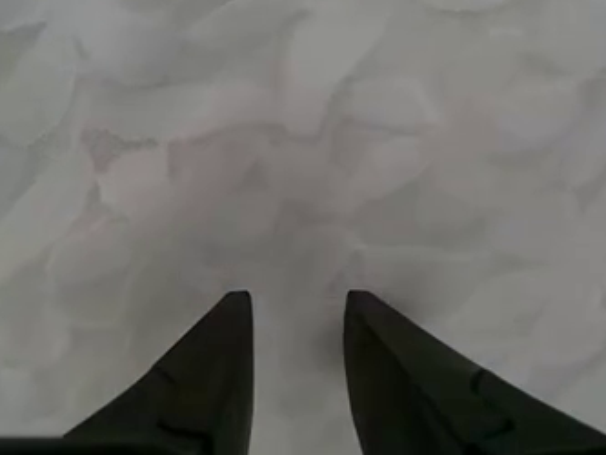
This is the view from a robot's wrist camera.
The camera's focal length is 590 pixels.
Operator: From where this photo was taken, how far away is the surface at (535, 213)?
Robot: 0.107 m
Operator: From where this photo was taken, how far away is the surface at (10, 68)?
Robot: 0.102 m
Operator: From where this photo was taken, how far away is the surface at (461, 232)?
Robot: 0.109 m
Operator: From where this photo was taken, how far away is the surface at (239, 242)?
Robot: 0.111 m
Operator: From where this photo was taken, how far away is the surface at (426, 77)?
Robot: 0.100 m
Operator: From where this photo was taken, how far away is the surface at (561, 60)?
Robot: 0.100 m
